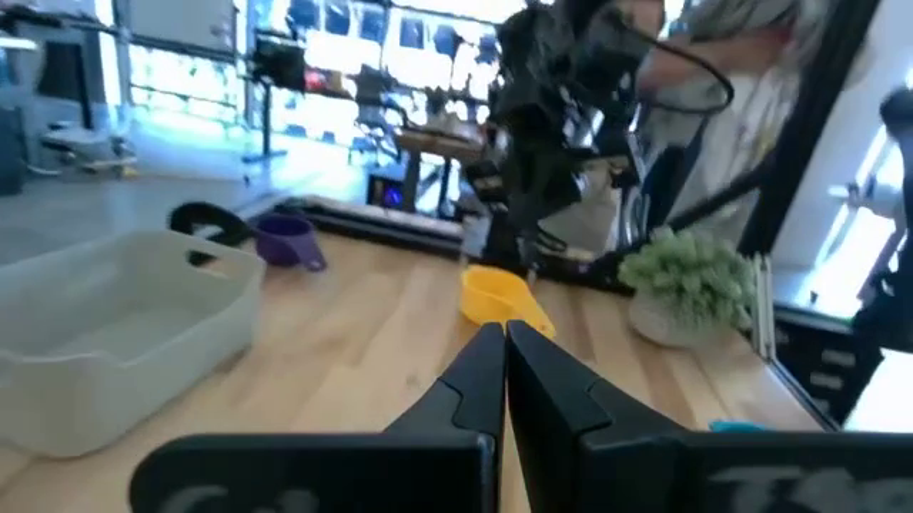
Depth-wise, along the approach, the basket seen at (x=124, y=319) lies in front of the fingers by 28.0 cm.
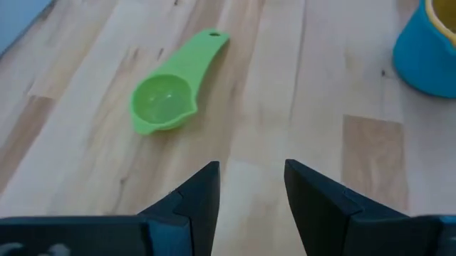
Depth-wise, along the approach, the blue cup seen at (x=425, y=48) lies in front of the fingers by 8.5 cm.
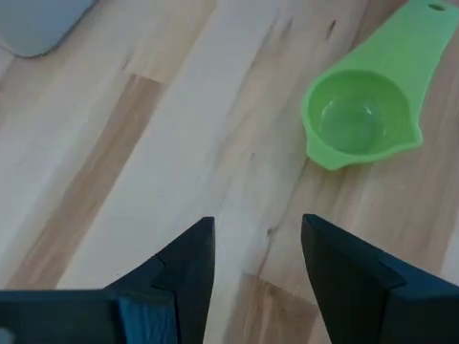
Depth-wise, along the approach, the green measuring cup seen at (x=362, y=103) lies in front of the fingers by 7.1 cm.
